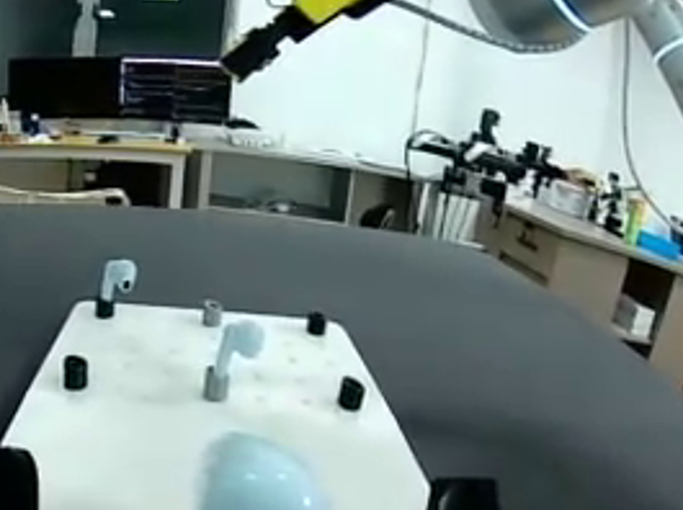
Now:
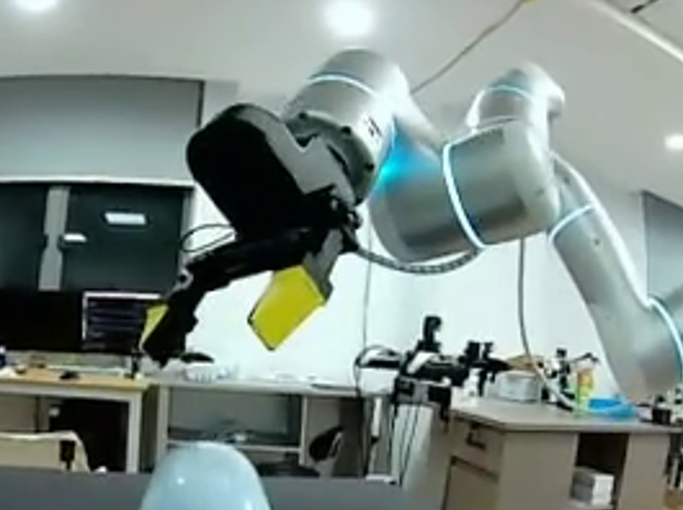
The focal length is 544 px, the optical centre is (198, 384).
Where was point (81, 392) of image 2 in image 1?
[120, 155]
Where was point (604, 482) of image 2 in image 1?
[645, 316]
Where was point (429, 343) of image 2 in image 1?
[485, 136]
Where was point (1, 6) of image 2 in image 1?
out of view
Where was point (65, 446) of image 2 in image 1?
[112, 204]
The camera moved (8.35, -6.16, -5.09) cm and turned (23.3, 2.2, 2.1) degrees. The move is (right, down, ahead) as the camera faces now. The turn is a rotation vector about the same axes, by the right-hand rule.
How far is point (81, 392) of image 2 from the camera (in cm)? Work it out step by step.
Match in image 1: (120, 155)
Lens distortion: too large to triangulate
Depth: about 213.6 cm
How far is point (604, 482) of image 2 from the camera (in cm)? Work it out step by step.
Match in image 1: (645, 316)
Lens distortion: too large to triangulate
Depth: about 168.1 cm
